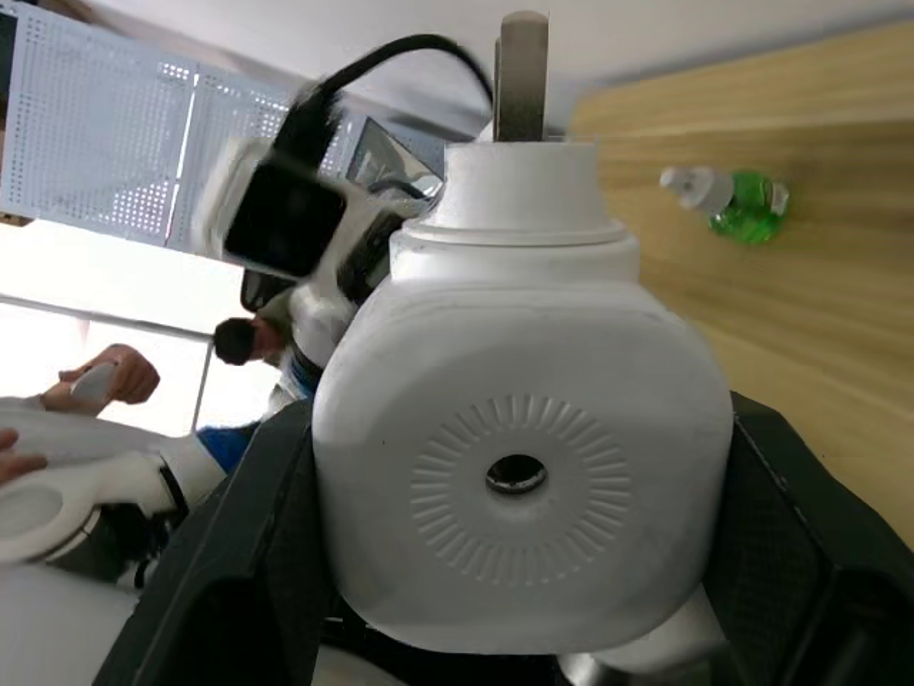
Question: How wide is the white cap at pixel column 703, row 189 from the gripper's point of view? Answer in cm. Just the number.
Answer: 2.5

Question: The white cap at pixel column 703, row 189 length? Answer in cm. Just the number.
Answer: 4.5

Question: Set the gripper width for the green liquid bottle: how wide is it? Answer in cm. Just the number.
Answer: 3.5

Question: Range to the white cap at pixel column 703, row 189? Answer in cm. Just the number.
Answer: 33.5

